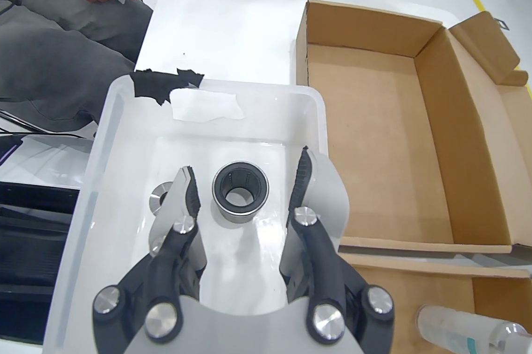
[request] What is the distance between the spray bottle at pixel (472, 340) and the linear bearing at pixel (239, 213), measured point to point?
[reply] About 225 mm.
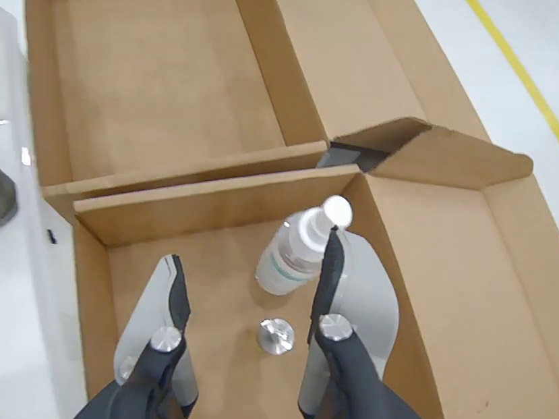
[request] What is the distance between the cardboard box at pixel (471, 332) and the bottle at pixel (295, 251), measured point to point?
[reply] About 177 mm.
